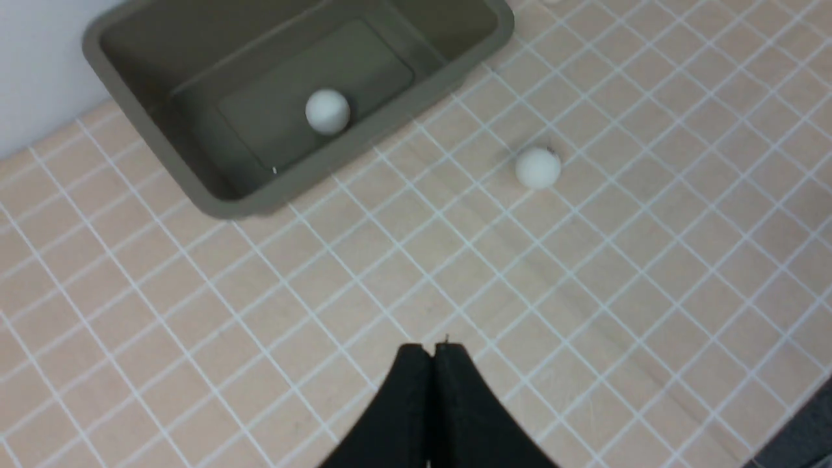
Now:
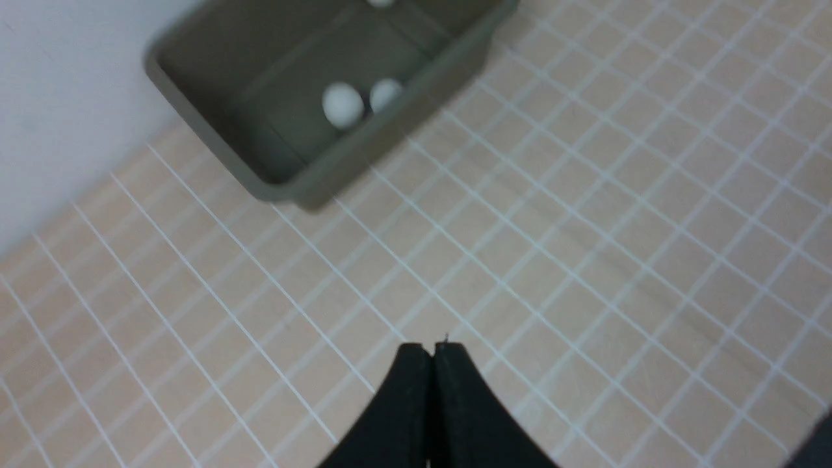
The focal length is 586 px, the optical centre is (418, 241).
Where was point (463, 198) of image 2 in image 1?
[426, 215]
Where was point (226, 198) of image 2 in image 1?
[162, 187]
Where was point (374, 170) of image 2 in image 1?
[332, 173]
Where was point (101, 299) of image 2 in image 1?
[11, 293]
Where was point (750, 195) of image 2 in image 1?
[711, 244]
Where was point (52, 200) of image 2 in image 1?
out of view
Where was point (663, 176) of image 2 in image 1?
[630, 214]
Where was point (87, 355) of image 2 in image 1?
out of view
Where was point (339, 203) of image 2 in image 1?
[291, 206]
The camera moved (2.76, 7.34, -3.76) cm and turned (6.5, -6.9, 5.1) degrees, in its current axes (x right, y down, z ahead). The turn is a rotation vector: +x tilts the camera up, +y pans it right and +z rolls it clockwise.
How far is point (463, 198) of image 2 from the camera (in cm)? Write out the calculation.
In image 1: (426, 215)
Lens distortion: small
Without the rotation = (426, 215) rotated by (-6.5, 6.9, -5.1) degrees = (498, 278)
Parallax in y = 278 - 198 = 80 px
Pixels from centre = 278 - 241 = 37 px
Depth = (focal length * move down - pixels from centre * move ahead) / parallax = (586 * 7.34 - 37 * (-3.76)) / 80 = (4301.24 - (-139.12)) / 80 = 4440.36 / 80 = 55.5 cm
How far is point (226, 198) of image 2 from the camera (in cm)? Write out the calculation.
In image 1: (162, 187)
Lens distortion: small
Without the rotation = (162, 187) rotated by (-6.5, 6.9, -5.1) degrees = (242, 273)
Parallax in y = 273 - 198 = 75 px
Pixels from centre = 273 - 241 = 32 px
Depth = (focal length * move down - pixels from centre * move ahead) / parallax = (586 * 7.34 - 32 * (-3.76)) / 75 = (4301.24 - (-120.32)) / 75 = 4421.56 / 75 = 59.0 cm
